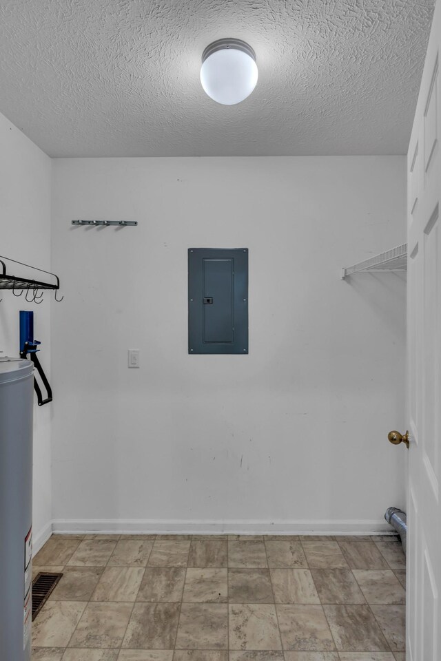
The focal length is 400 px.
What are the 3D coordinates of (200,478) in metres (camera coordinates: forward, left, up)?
(2.49, 0.13, -0.92)

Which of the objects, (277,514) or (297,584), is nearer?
(297,584)

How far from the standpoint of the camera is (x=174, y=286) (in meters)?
2.49

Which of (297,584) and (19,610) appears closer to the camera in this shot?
(19,610)

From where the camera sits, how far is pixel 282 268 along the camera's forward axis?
248 centimetres

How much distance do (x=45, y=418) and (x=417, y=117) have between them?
94.4 inches

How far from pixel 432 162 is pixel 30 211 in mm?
2059

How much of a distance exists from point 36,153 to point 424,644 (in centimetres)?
276

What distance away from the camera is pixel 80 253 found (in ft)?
8.18

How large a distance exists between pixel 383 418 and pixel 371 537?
2.36 feet

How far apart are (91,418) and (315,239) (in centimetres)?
179

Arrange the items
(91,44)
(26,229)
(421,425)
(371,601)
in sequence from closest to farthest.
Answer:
(421,425) → (91,44) → (371,601) → (26,229)

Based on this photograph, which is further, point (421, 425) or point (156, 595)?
point (156, 595)

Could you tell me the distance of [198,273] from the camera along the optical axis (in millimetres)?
2477

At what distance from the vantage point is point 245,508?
249 centimetres

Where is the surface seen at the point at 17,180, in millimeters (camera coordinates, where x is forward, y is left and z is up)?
(2127, 1080, 797)

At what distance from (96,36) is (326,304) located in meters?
1.76

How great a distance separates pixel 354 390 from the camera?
248 centimetres

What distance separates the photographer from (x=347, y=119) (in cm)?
203

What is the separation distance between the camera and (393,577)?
6.73 feet

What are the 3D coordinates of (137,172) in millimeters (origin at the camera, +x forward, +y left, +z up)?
(2482, 516, 982)

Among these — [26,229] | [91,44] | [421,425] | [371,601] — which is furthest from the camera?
[26,229]

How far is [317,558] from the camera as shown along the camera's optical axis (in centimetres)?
222
